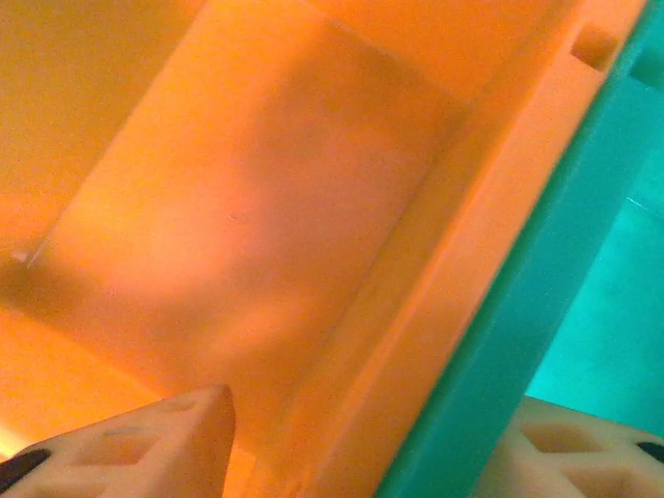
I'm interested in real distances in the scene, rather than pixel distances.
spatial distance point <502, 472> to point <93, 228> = 5.4 inches
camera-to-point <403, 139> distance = 5.6 inches
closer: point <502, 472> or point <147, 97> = point <502, 472>
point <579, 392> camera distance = 5.5 inches
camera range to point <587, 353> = 5.5 inches
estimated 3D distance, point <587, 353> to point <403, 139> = 3.9 inches
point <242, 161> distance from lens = 5.5 inches
